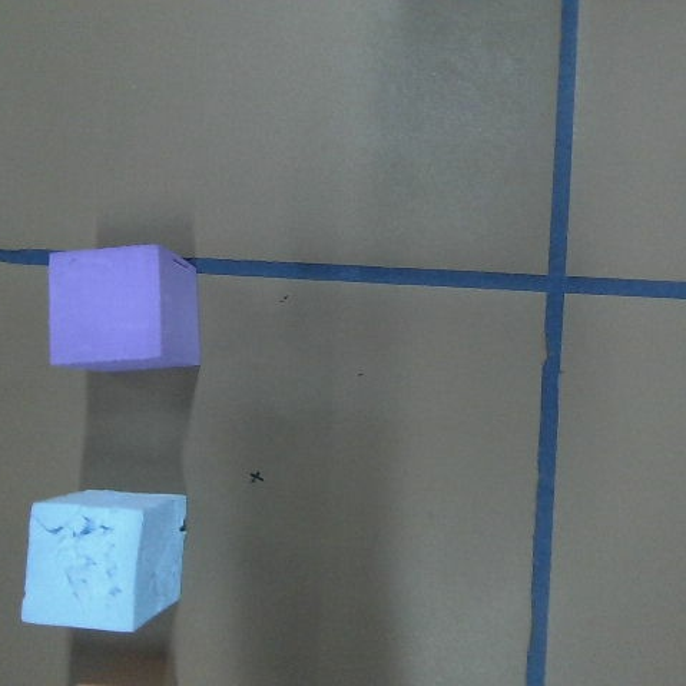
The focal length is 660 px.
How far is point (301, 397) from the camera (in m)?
0.388
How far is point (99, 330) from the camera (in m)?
0.340
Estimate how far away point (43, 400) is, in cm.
39.9
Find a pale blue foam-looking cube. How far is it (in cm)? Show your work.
Location: (103, 560)
Edges: (27, 554), (181, 565)
Apparent size = sqrt((181 - 27)^2 + (565 - 554)^2) = 154 px
True size ≈ 8.2 cm
Distance from the camera = focal length * true size / apparent size = 660 * 8.2 / 154 = 35.1 cm
